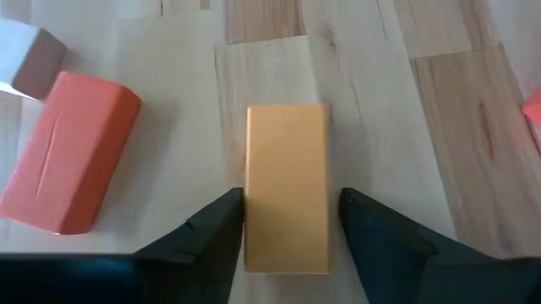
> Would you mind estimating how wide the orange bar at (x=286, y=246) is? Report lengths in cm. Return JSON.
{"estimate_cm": 2.9}
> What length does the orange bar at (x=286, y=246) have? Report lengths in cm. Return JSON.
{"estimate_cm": 5.8}
